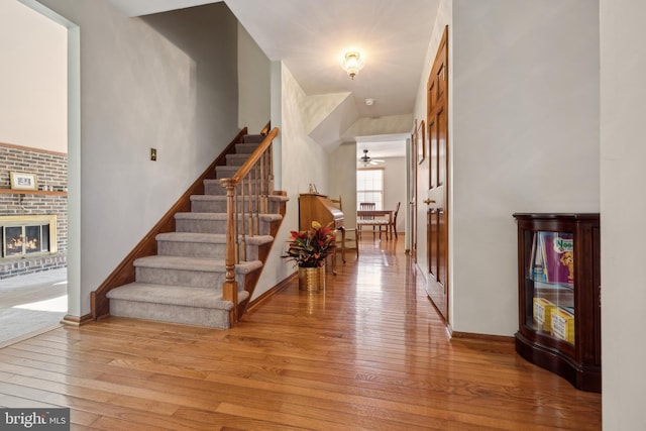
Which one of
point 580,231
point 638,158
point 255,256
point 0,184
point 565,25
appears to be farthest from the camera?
point 0,184

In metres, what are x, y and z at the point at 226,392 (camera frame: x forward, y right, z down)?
(1.40, -0.46, 0.83)

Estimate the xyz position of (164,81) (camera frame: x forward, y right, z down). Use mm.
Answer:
(3045, -1631, -1377)

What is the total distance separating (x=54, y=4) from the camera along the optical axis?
6.65 ft

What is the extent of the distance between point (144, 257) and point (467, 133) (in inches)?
114

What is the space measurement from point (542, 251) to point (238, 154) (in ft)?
12.1

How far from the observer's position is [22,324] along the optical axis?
2.20m

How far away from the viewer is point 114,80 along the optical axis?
97.6 inches

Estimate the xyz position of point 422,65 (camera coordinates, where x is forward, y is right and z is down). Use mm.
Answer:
(3496, 1171, -1772)

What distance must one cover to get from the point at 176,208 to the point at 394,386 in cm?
282

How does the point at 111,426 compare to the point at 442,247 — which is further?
the point at 442,247

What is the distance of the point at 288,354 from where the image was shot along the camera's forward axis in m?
1.76

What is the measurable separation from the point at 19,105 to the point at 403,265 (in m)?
5.74

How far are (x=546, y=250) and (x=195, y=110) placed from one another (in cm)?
367

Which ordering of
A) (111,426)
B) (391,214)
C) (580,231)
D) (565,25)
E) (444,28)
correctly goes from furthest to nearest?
(391,214), (444,28), (565,25), (580,231), (111,426)

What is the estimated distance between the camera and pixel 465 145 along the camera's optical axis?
6.24ft

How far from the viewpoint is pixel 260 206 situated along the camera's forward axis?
315 cm

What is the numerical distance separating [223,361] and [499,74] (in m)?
2.38

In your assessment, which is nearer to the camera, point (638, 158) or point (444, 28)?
point (638, 158)

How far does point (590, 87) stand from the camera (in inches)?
67.1

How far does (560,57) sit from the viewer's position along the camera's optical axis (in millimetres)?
1739

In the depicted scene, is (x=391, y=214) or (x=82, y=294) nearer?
(x=82, y=294)

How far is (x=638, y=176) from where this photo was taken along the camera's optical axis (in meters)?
0.61
